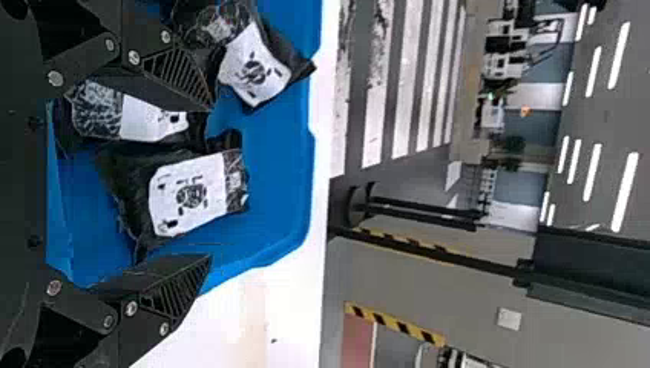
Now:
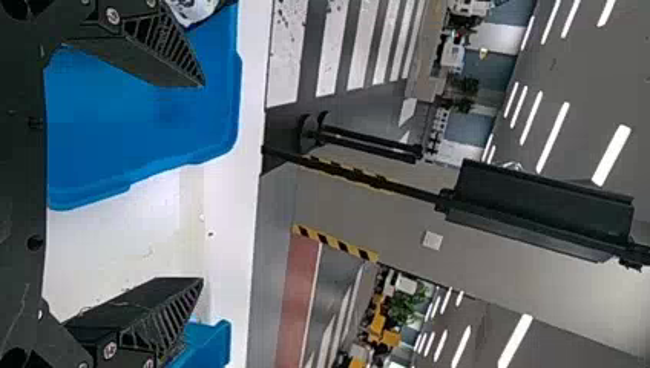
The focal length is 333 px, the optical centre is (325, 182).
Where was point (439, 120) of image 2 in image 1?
[486, 181]
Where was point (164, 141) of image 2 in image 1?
[228, 241]
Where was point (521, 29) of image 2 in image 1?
[560, 86]
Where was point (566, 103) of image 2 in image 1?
[633, 153]
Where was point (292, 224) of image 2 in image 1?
[344, 303]
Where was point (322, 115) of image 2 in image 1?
[370, 186]
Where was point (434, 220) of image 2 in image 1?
[510, 295]
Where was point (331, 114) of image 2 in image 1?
[379, 184]
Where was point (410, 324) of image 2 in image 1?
out of view
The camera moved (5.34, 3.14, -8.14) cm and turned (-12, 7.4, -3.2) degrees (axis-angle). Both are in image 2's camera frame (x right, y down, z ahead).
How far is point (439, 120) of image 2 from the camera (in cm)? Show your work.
Same point in image 1: (486, 181)
Lens distortion: small
Without the rotation = (486, 181) rotated by (12, -7.4, 3.2) degrees = (440, 120)
Disparity in x = 440 − 439 = 1 px, too small to triangulate
Depth ≈ 1313.8 cm
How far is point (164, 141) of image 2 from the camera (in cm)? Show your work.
Same point in image 1: (228, 241)
Lens distortion: small
Without the rotation = (228, 241) rotated by (12, -7.4, 3.2) degrees = (179, 165)
Disparity in y = 165 − 141 = 24 px
Pixels from centre = 165 − 182 = -17 px
Depth = (focal length × move down − pixels from centre × move ahead) ÷ disparity = (333 × 3.14 − (-17) × (-8.14)) ÷ 24 = (1045.62 − 138.38) ÷ 24 = 907.24 ÷ 24 = 37.8 cm
